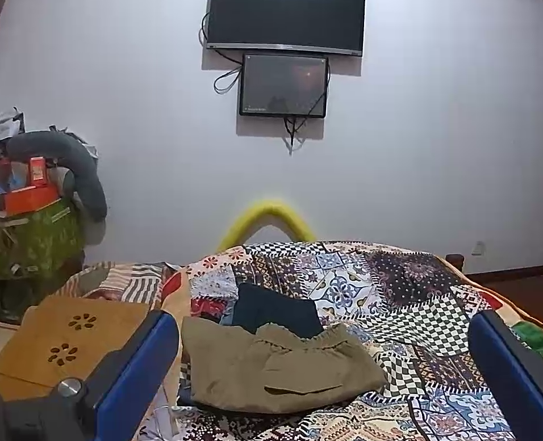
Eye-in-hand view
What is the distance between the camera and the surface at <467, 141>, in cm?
168.2 centimetres.
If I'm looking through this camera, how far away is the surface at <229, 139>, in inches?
64.0 inches.
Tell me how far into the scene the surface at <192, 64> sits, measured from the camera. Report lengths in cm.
151.1 centimetres.
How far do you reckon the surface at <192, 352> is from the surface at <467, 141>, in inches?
70.3 inches.
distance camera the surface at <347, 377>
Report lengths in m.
0.491 metres.
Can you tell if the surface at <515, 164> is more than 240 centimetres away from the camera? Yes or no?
No.
